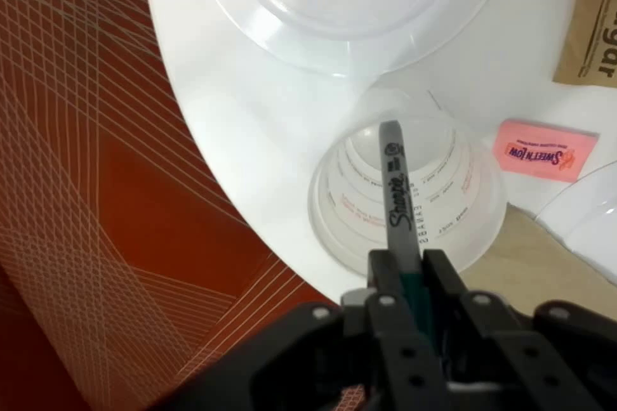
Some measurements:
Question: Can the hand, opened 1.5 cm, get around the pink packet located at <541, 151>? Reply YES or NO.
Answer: NO

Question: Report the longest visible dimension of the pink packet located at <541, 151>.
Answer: roughly 62 mm

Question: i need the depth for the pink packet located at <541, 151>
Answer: roughly 311 mm

